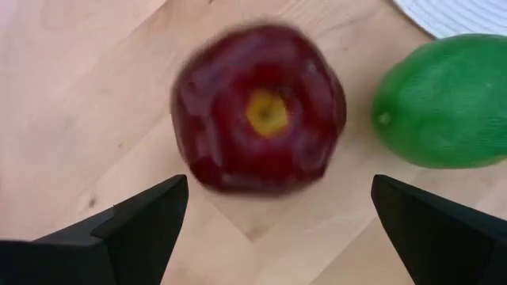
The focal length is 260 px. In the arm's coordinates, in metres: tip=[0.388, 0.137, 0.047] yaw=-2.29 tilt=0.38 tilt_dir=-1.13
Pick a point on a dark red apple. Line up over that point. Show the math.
Dark red apple: at (259, 119)
Where the gripper would land: (260, 175)
Offset right in the image ≈ -0.013 m
Offset up in the image ≈ 0.027 m
Image right, in the arm's axes = (cos(yaw), sin(yaw)) = (cos(-2.29), sin(-2.29)) = (-0.659, -0.752)
Image up, in the arm's axes = (-sin(yaw), cos(yaw)) = (0.752, -0.659)
Move = offset right × image right + offset up × image up = -0.013 × (-0.659, -0.752) + 0.027 × (0.752, -0.659) = (0.029, -0.008) m
Target = tip + move = (0.388, 0.137) + (0.029, -0.008) = (0.417, 0.129) m
Length of the move = √(0.029² + (-0.008)²) = 0.030 m
Lined up before the move (within 0.02 m)? 0.030 ≥ 0.02, so no
